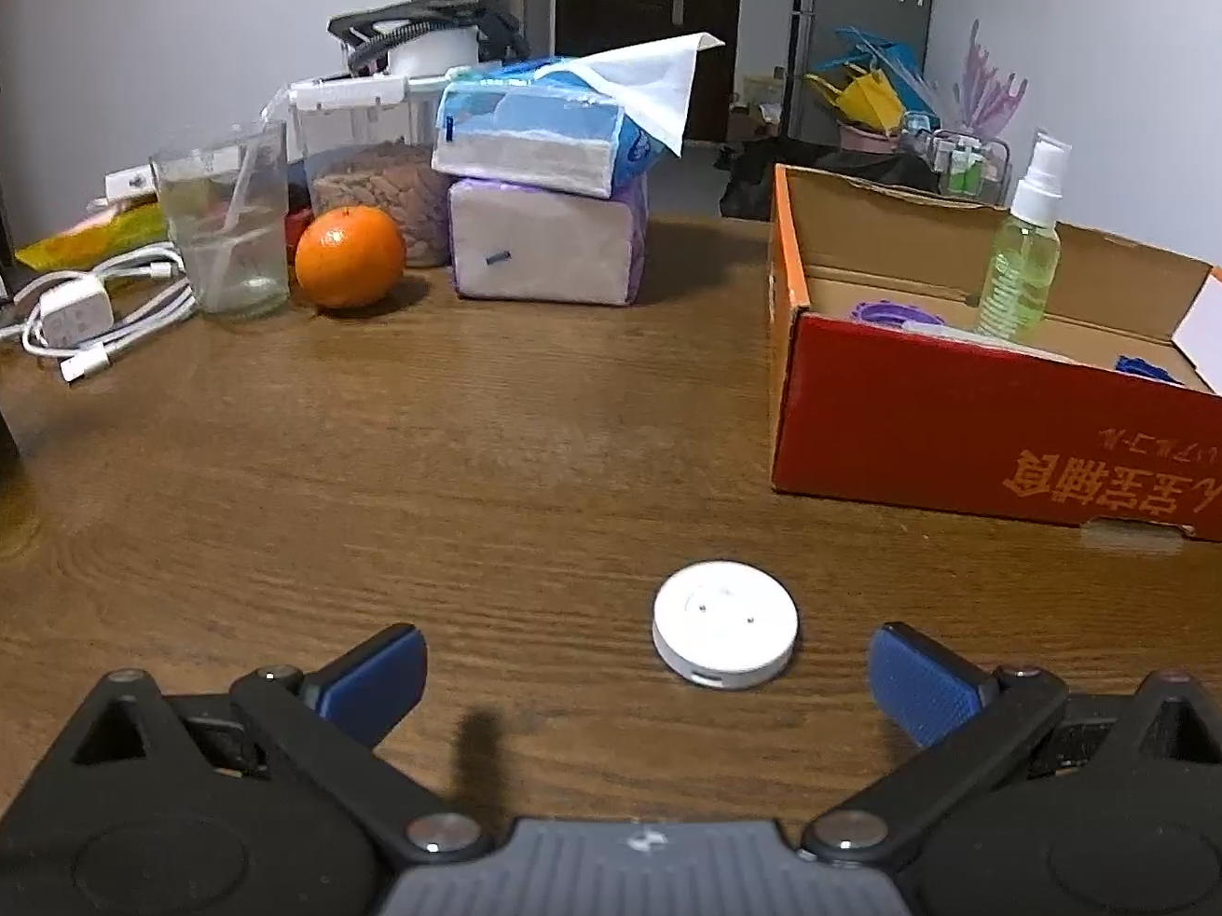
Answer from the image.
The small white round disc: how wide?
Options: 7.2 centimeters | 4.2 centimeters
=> 4.2 centimeters
